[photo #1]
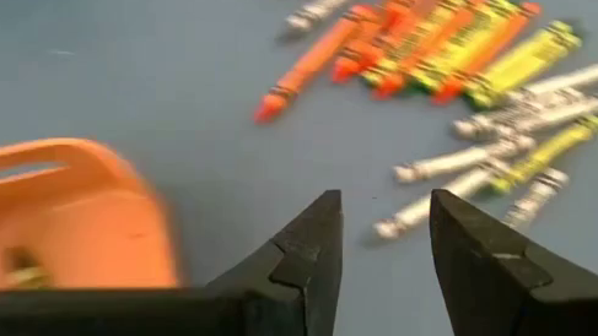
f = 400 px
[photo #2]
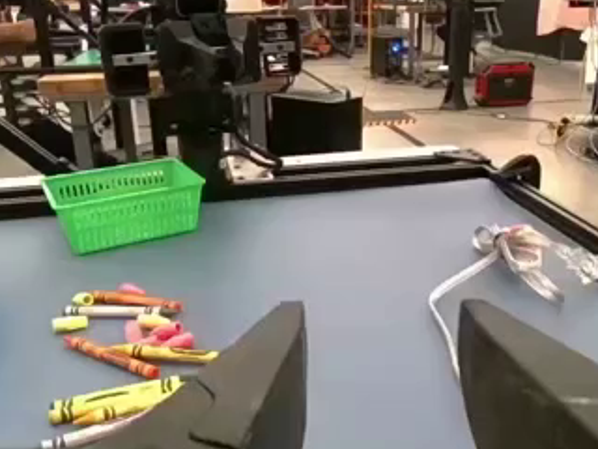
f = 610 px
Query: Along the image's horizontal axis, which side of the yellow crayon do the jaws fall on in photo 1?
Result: Left
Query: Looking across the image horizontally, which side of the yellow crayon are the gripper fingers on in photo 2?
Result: Right
